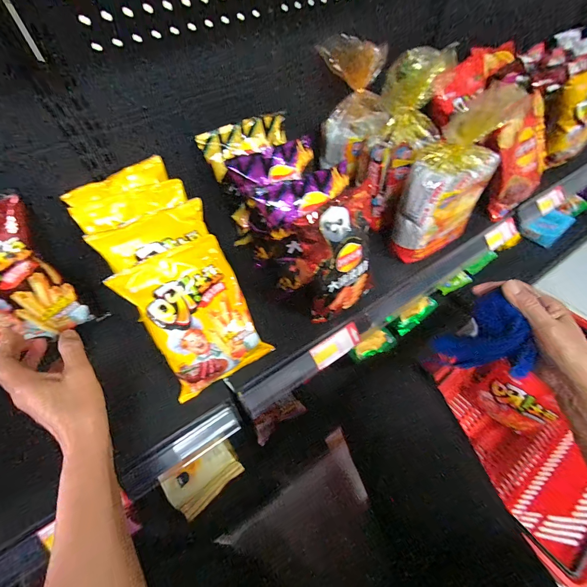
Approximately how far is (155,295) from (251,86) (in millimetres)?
369

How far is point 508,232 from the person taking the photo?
2.067 feet

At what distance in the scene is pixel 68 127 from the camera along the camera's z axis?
397 mm

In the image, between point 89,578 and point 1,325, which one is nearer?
point 89,578

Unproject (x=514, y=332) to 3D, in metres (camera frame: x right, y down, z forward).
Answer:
(0.256, 0.045, 0.343)

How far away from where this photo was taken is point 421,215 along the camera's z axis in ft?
1.606

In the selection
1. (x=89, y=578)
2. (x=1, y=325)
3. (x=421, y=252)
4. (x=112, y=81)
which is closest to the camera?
(x=89, y=578)

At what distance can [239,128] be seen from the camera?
506 mm

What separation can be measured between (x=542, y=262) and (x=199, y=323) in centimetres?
121.8

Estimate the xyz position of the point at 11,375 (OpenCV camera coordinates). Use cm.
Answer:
(-29.3, 8.5, 30.7)

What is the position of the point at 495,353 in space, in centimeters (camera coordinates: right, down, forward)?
(25.4, 7.6, 37.2)

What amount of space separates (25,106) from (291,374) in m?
0.647

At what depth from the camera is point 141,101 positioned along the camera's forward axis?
42.2cm

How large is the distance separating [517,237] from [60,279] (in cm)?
113.8

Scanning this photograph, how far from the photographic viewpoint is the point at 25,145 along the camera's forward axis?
38.2 centimetres

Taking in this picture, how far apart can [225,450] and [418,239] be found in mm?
575

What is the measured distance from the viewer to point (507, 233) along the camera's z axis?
2.069ft

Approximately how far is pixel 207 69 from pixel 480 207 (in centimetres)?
55.8

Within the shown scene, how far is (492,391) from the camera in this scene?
0.686 meters

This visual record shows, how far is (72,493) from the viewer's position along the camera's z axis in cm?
27.5

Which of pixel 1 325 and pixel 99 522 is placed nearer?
pixel 99 522

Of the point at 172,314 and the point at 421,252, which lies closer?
the point at 172,314

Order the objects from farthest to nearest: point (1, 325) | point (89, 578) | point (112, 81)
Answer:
point (1, 325), point (112, 81), point (89, 578)
